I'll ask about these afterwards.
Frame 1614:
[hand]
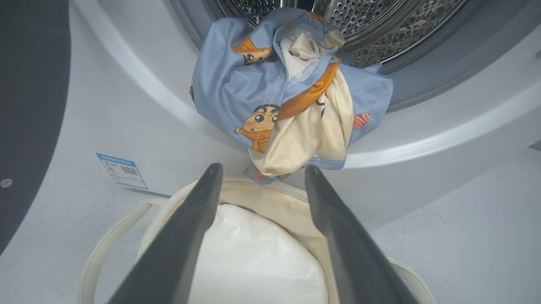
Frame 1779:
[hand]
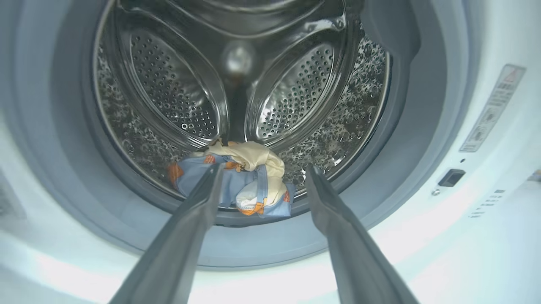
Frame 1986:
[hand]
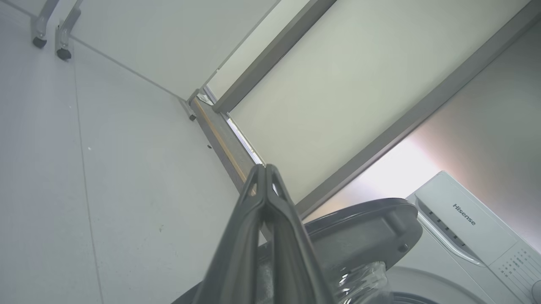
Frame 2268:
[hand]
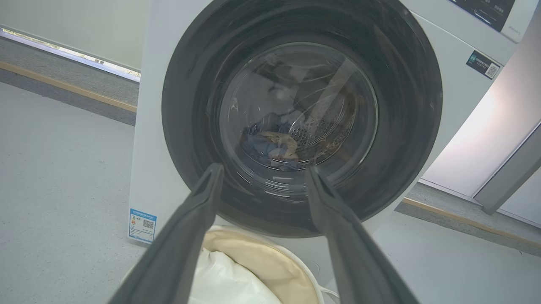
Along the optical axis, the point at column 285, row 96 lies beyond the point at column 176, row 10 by 0.109 m.
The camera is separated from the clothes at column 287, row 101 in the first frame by 0.222 m.
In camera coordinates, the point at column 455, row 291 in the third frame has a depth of 0.416 m.
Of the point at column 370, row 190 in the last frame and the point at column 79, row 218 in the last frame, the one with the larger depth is the point at column 79, row 218 in the last frame.
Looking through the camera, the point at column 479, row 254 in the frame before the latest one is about 0.419 m away.
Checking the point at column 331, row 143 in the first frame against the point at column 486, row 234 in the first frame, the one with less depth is the point at column 331, row 143 in the first frame.
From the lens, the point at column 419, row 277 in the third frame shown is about 0.442 m away.
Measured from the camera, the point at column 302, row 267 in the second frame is 0.289 m away.
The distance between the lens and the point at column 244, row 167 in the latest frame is 0.475 m.
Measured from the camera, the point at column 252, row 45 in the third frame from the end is 0.451 m away.
